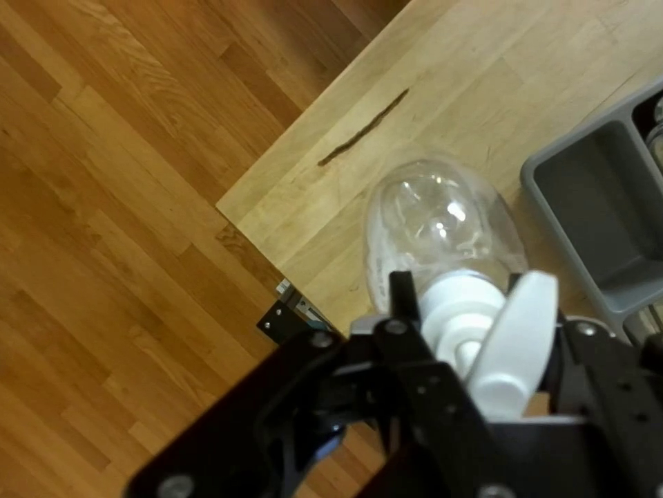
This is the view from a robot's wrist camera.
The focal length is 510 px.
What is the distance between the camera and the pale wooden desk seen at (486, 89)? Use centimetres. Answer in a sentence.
The pale wooden desk seen at (486, 89) appears at a camera distance of 34.0 cm.
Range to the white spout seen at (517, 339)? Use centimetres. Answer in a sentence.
The photo places the white spout seen at (517, 339) at a depth of 12.3 cm.
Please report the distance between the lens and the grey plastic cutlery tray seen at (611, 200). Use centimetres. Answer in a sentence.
The z-distance from the camera to the grey plastic cutlery tray seen at (611, 200) is 33.8 cm.
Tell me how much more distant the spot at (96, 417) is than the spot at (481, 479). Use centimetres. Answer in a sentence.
Relative to the camera, the spot at (96, 417) is deeper than the spot at (481, 479) by 147.8 cm.
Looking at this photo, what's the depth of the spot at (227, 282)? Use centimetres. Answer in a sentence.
The spot at (227, 282) is at a depth of 139.1 cm.
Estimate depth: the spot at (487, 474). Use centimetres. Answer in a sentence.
Looking through the camera, the spot at (487, 474) is about 7.1 cm away.
